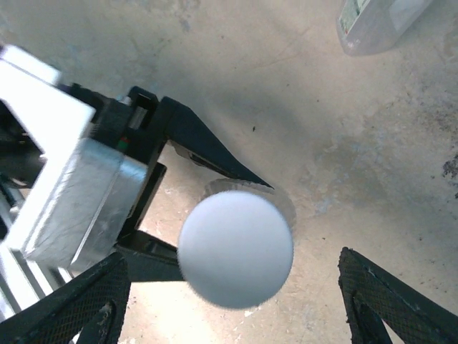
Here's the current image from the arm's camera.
Query: To point the jaws dead-on at the bottle at <371, 25>, how much should they move horizontally and vertically in the end effector's frame?
A) left: 13.1 cm, then down: 7.3 cm
B) right: 13.1 cm, then up: 7.3 cm
C) left: 13.1 cm, then up: 7.3 cm
D) right: 13.1 cm, then down: 7.3 cm
Result: B
Query: Compute the distance along the gripper's forward axis from the finger tips to the bottle at <371, 25>.
A) 44.9 cm
B) 11.9 cm
C) 23.1 cm
Result: C
Query: How far ahead, along the approach direction, is the white cap from the gripper fingers, in centimetres?
Result: 0.5 cm.
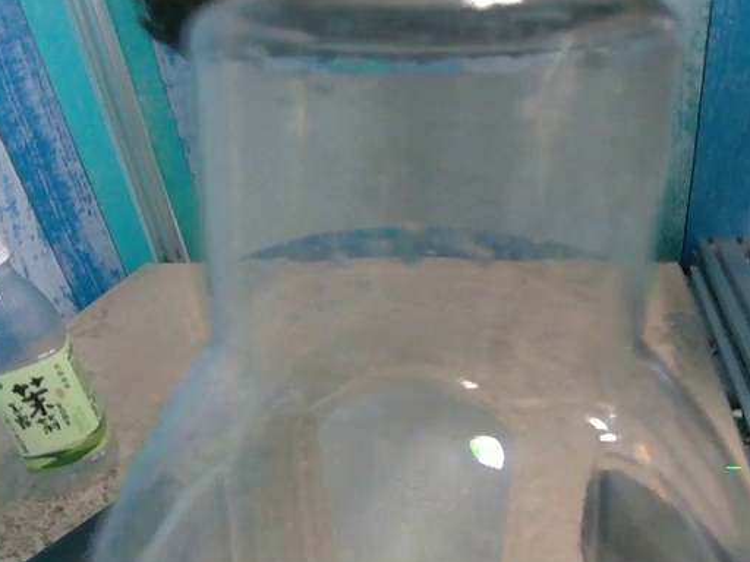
Query: Compute the distance along the gripper's forward axis from the finger tips to the bottle at <18, 351>.
A) 25.0 cm
B) 17.5 cm
Result: A
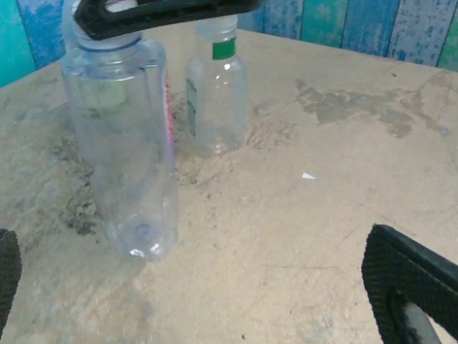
Query: Compute the distance along the gripper's forward axis from the finger tips to the bottle at <215, 72>.
A) 53.8 cm
B) 100.1 cm
C) 15.6 cm
D) 28.9 cm
Result: D
